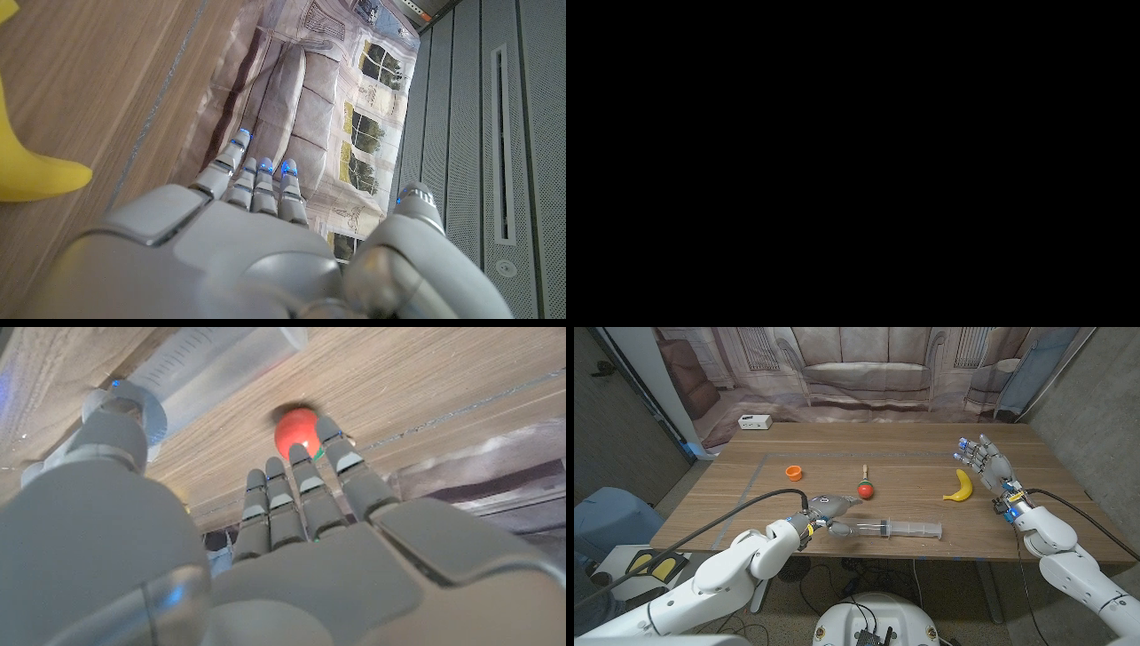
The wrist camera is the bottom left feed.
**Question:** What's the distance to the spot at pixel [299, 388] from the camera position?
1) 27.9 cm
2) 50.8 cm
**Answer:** 1)

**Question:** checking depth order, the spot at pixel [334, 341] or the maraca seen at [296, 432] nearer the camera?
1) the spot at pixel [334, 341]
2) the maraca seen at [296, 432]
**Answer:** 1)

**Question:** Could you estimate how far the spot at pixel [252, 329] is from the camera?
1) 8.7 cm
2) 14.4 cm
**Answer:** 2)

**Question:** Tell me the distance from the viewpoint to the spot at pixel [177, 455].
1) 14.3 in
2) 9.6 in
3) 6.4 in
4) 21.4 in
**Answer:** 1)

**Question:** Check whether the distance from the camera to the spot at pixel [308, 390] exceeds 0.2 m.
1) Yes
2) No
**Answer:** 1)

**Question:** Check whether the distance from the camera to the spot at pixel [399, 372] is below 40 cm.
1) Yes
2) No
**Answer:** 1)

